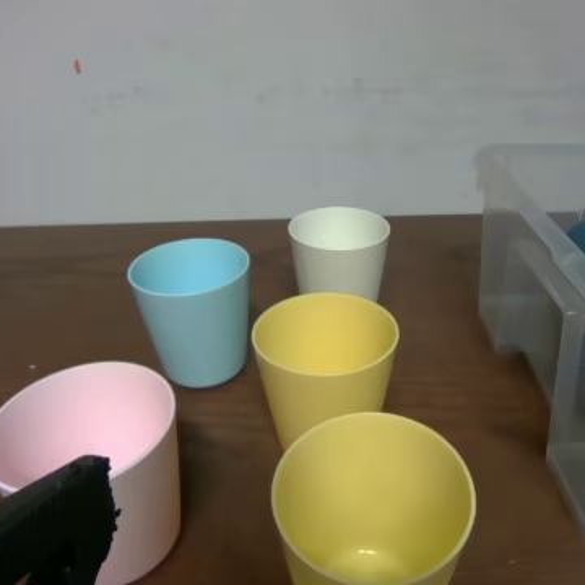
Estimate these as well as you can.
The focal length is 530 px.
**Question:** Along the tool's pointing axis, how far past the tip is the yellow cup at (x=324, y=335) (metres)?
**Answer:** The yellow cup at (x=324, y=335): 0.204 m.

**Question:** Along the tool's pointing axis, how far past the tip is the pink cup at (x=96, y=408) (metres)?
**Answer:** The pink cup at (x=96, y=408): 0.136 m.

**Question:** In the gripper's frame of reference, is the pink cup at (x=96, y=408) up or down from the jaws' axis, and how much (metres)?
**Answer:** It's 0.093 m down in the gripper's frame.

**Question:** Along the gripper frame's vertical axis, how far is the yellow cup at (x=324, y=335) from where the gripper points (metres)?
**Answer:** Go 0.091 m down.

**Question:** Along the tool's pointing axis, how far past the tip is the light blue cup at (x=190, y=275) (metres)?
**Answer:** The light blue cup at (x=190, y=275): 0.262 m.

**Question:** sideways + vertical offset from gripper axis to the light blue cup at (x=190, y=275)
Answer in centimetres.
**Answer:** Go 11.3 cm left and 7.7 cm down.

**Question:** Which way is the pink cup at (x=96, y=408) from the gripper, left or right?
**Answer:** Left, judging by the image.

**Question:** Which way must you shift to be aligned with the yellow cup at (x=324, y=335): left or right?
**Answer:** Left, that's it.

